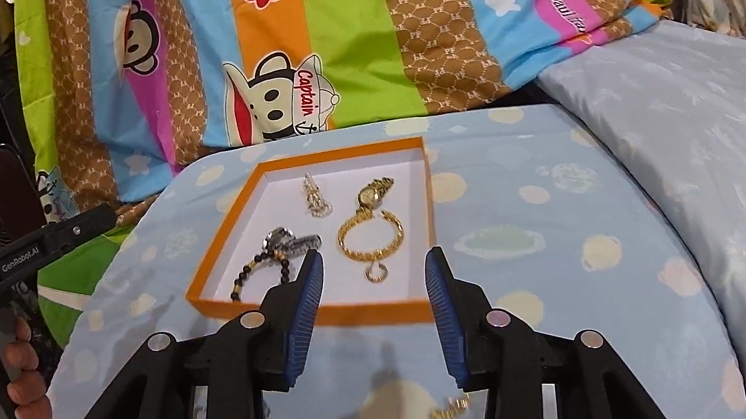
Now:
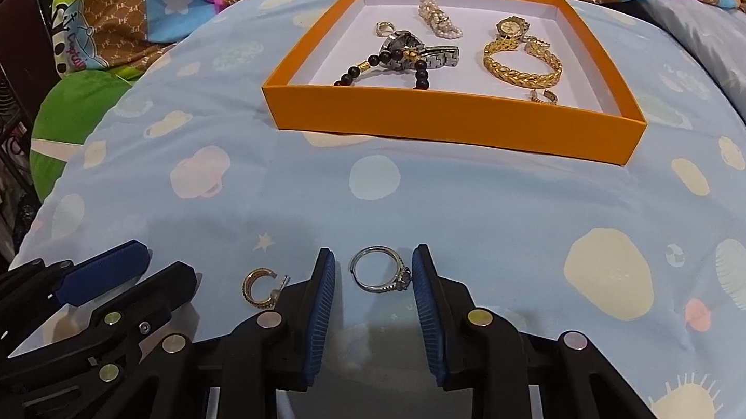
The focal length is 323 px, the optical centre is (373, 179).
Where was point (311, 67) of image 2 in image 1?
[221, 267]
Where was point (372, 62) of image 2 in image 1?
[257, 260]
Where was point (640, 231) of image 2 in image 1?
[436, 379]
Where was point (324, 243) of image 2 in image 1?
hidden
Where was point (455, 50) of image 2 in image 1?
[316, 238]
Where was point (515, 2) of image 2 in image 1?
[384, 156]
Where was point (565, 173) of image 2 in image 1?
[376, 341]
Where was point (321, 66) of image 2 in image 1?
[230, 261]
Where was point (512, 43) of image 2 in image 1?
[367, 214]
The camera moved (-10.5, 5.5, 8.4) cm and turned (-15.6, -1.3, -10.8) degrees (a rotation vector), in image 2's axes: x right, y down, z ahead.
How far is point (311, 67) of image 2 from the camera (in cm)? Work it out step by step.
In image 1: (221, 267)
Lens distortion: too large to triangulate
Depth by eye: about 21.5 cm
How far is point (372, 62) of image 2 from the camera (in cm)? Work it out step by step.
In image 1: (257, 260)
Lens distortion: too large to triangulate
Depth by eye: about 20.5 cm
